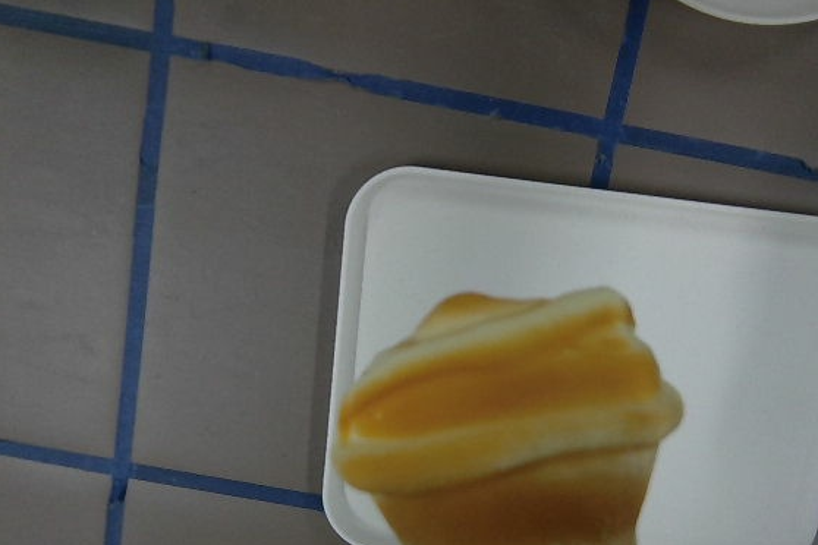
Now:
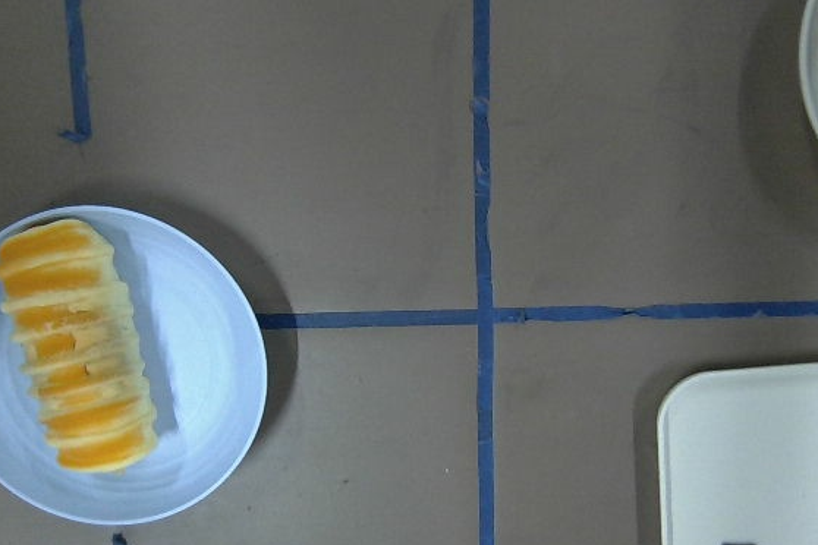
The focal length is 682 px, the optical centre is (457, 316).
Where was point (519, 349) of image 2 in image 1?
[199, 95]
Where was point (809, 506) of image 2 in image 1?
hidden
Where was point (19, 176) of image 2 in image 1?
out of view
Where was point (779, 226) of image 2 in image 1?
[536, 5]
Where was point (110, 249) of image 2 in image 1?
out of view
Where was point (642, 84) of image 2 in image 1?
out of view
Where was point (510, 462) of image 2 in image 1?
[172, 236]
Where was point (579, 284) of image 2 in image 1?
[282, 27]
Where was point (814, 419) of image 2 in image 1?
[540, 258]
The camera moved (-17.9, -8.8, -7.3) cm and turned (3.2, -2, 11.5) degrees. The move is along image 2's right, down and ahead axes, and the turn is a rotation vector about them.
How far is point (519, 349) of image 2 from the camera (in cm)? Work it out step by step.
Same point in image 1: (199, 95)
Lens distortion: small
Without the rotation = (199, 95) rotated by (-3.2, 2, -11.5) degrees = (195, 190)
Parallax in x = 195 - 519 = -324 px
Pixels from centre = 195 - 457 = -262 px
Depth = (focal length * move right - pixels from centre * move ahead) / parallax = (682 * (-17.9) - (-262) * (-7.3)) / (-324) = (-12207.8 - 1912.6) / (-324) = -14120.4 / (-324) = 43.6 cm
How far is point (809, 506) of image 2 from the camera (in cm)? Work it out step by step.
Same point in image 1: hidden, so can't triangulate
Depth by eye ≈ 45.2 cm
